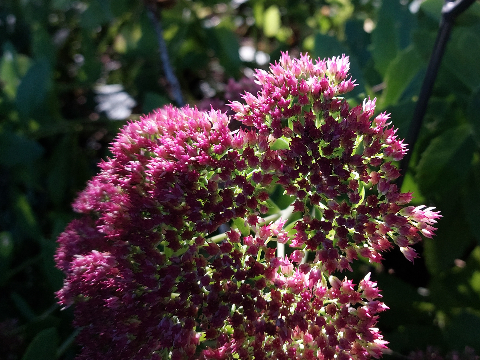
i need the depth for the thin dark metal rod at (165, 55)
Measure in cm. approximately 37.6 centimeters
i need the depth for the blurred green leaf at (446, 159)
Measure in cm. approximately 30.7 centimeters
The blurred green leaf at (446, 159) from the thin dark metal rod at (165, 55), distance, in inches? approximately 6.8 inches
